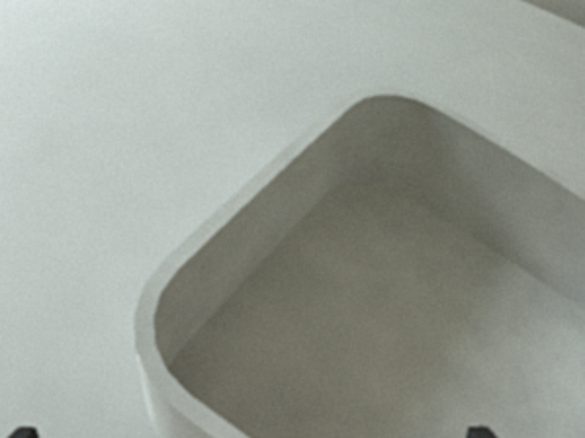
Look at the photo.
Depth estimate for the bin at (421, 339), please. 0.266 meters
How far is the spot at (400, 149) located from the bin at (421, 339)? 0.106 meters
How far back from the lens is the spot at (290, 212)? 0.277 meters
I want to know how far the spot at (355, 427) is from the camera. 0.232 meters
